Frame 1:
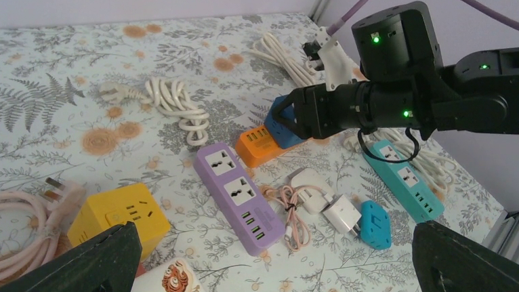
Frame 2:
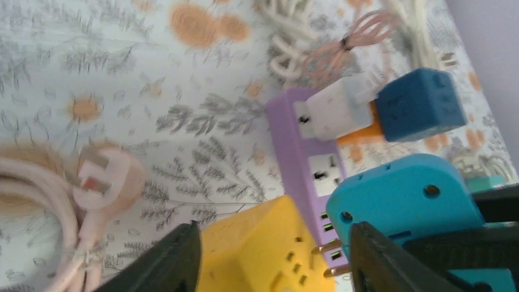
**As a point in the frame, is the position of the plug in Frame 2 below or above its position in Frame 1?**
Above

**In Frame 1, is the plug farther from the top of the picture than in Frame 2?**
Yes

